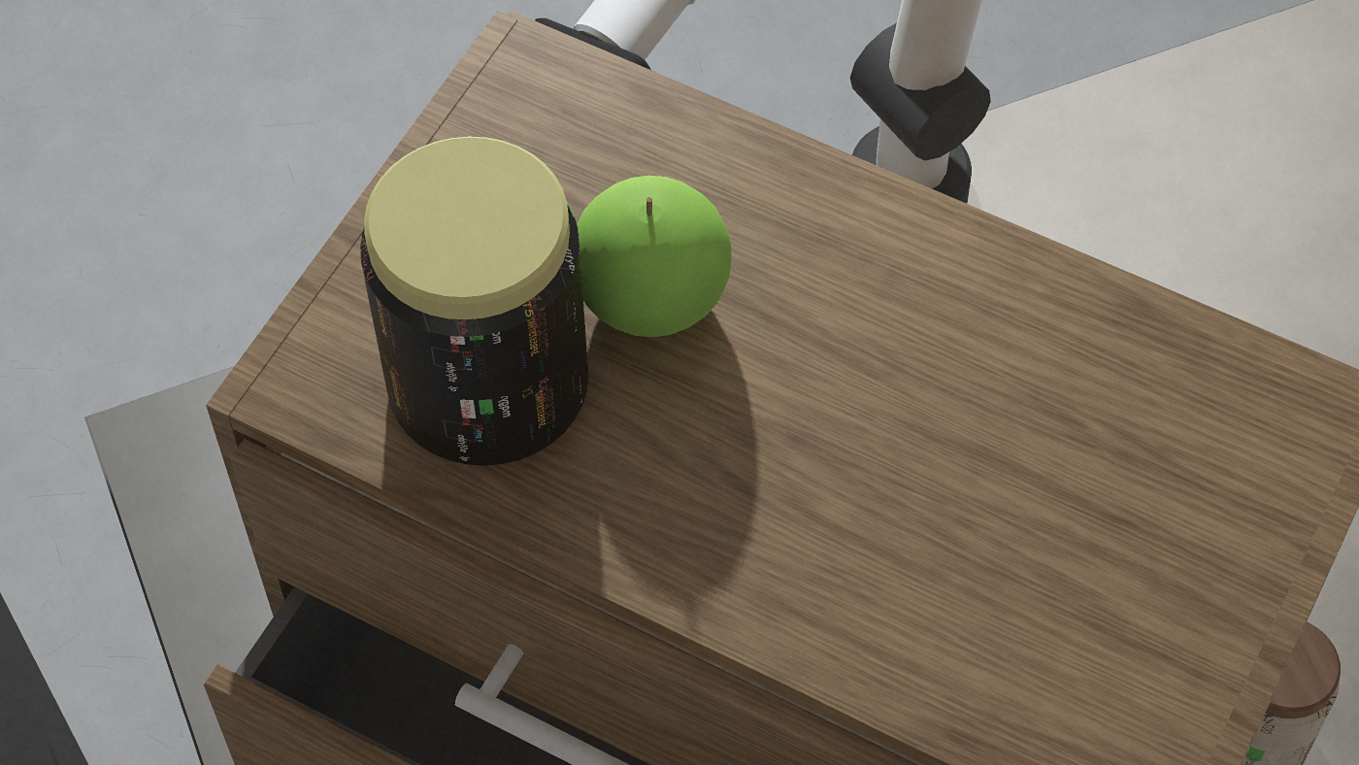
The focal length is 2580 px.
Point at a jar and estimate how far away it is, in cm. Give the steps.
Pixel: (477, 300)
Edges: (371, 309), (582, 292)
Size in the image = √((582 − 371)² + (309 − 292)²) = 212 px
True size ≈ 8.5 cm
Depth = focal length × true size / size in the image = 2580 × 8.5 / 212 = 103.4 cm
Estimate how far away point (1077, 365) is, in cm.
113.5
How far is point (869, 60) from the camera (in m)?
1.840
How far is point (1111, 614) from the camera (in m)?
1.071
